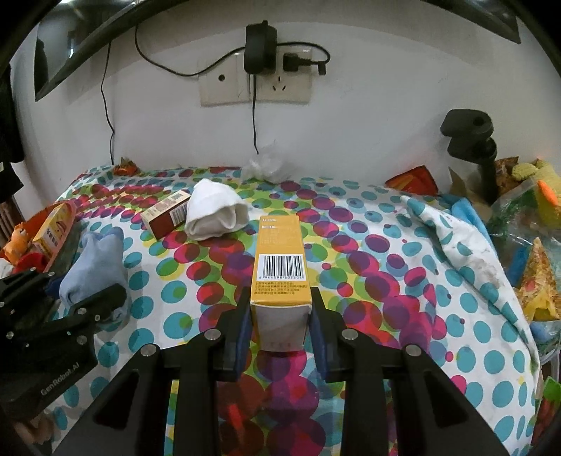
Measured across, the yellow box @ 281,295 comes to 2.8 cm.
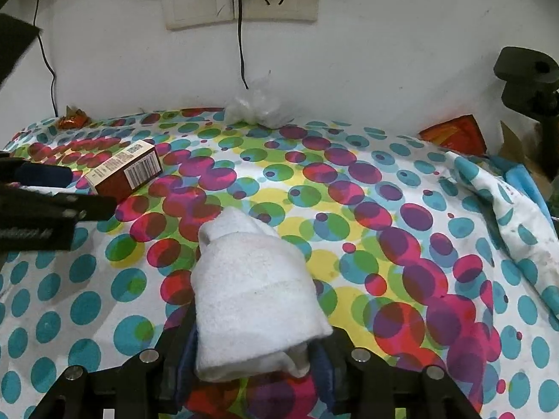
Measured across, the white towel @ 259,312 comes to 4.4 cm.
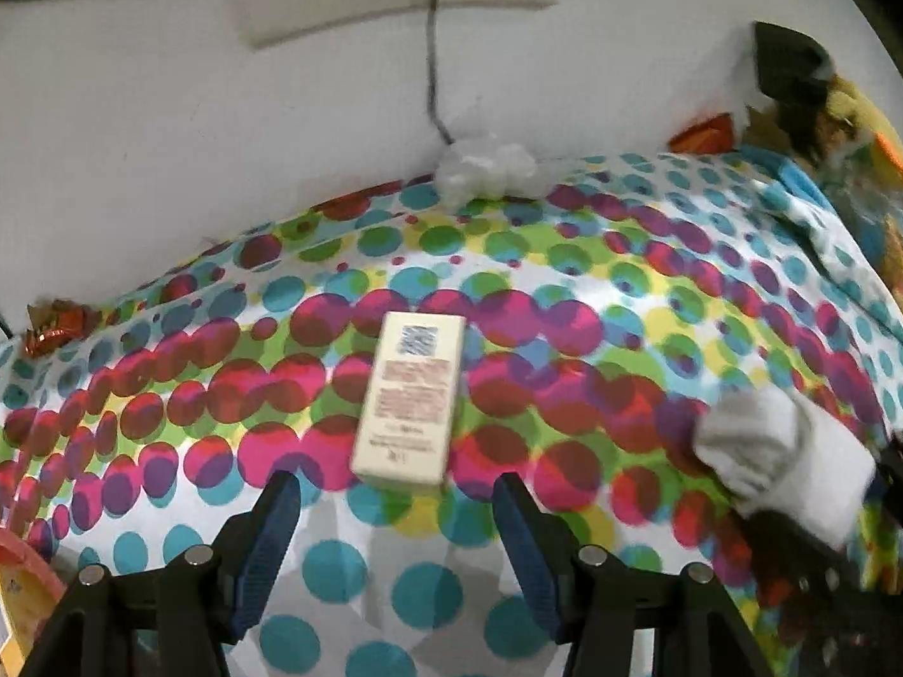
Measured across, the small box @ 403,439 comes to 2.9 cm.
